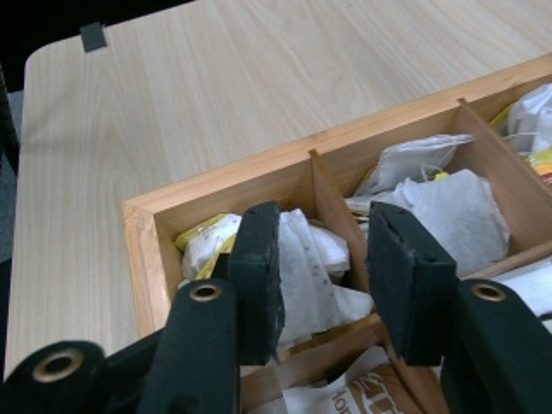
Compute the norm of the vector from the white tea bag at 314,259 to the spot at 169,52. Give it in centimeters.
Roughly 28.6 centimeters in a straight line.

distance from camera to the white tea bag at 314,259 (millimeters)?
Estimated at 122 millimeters.

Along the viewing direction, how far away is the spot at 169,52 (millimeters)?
It's roughly 337 millimeters from the lens.

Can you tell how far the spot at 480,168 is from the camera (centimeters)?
About 15.7 centimeters.

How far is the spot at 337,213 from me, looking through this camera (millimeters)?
Maybe 142 millimeters.

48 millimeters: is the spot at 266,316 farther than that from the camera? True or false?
True

